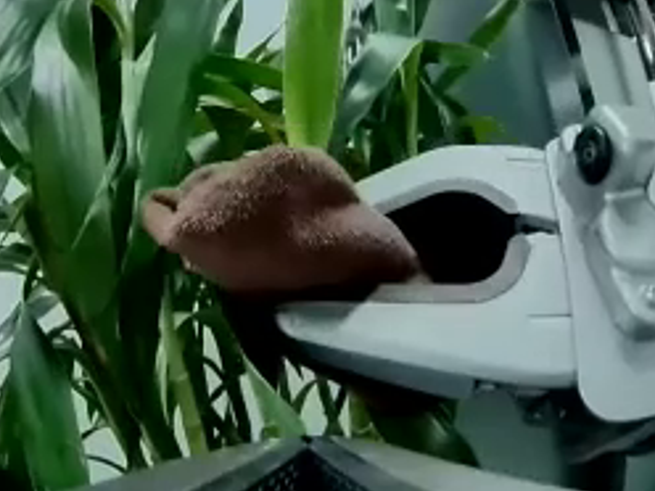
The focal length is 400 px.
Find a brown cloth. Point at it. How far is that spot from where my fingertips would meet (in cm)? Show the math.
Where the fingertips would meet: at (333, 430), depth ~ 11.0 cm
Brown cloth: at (268, 223), depth ~ 10.8 cm
Forward = object depth - fingertip depth = 10.8 - 11.0 = -0.2 cm
Right of the fingertips ~ -1.8 cm
Down from the fingertips ~ -6.0 cm
Total distance = sqrt(forward**2 + right**2 + down**2) = sqrt((-0.2)**2 + (-1.8)**2 + (-6.0)**2) = 6.3 cm
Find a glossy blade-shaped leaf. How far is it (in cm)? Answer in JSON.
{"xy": [315, 25], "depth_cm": 16.9}
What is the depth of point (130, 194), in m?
0.15
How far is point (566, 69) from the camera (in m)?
1.00
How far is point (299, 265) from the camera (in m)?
0.12
